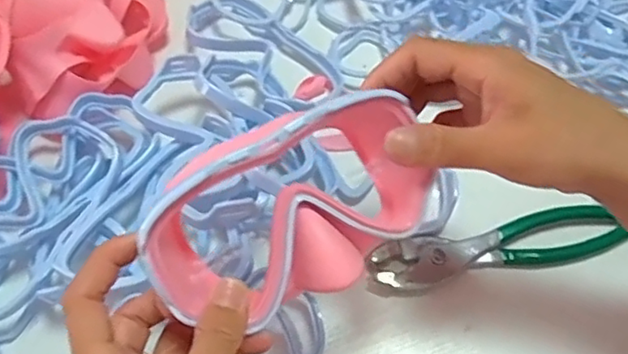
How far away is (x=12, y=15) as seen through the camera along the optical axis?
0.452 meters

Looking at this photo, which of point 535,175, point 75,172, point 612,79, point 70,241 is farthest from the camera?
point 612,79

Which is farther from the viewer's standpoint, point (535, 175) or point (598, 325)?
point (598, 325)

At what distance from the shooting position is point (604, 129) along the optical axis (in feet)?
0.943

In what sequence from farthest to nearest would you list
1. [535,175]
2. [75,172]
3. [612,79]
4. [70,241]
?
[612,79]
[75,172]
[70,241]
[535,175]

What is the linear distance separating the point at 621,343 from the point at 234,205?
28.1 cm

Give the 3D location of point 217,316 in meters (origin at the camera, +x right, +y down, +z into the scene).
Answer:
(-0.041, 0.059, 0.262)

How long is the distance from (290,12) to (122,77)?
164 millimetres

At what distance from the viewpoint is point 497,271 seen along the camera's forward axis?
447 millimetres

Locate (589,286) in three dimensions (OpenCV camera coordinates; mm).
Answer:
(195, 77, 435)

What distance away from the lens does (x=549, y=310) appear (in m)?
0.437

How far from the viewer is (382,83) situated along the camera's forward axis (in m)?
0.310

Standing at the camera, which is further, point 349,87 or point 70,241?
point 349,87

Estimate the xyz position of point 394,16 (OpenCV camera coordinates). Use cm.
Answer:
(7.3, -14.4, 55.3)

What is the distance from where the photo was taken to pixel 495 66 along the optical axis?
29.0 centimetres

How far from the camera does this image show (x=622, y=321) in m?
0.426

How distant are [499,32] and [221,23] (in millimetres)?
243

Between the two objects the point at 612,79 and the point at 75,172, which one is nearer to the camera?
the point at 75,172

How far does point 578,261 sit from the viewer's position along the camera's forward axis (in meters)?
0.439

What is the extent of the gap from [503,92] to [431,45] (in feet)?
0.138

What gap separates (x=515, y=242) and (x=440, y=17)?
214 millimetres

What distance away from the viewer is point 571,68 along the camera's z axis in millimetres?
523

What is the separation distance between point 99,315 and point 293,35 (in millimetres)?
335
